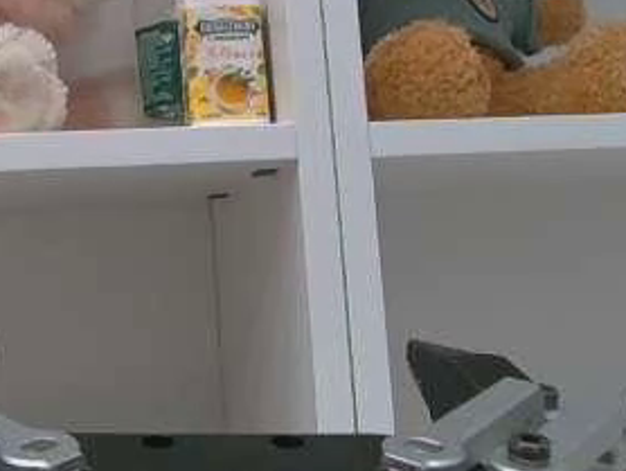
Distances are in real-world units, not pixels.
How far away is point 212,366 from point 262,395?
0.122 metres

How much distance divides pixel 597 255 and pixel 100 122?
415 mm

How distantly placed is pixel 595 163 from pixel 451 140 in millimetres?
147

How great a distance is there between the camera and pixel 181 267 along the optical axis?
2.140ft

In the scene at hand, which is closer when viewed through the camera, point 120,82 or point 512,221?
point 120,82

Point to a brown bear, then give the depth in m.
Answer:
(507, 34), 0.626 m

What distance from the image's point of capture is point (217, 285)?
65.6 centimetres

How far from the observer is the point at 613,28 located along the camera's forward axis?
0.551 m

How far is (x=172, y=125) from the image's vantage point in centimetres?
53.7

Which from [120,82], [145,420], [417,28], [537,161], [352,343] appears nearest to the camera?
[352,343]

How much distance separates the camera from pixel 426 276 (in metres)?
0.711

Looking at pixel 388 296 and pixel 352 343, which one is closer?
pixel 352 343

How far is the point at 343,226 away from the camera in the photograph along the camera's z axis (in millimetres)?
441

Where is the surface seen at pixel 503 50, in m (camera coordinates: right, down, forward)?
(0.125, -0.124, 0.606)

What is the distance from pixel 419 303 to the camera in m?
0.708

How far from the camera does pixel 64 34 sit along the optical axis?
1.726 ft

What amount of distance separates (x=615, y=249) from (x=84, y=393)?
43.5cm

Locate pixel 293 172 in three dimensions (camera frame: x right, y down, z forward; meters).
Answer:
(-0.010, -0.032, 0.446)
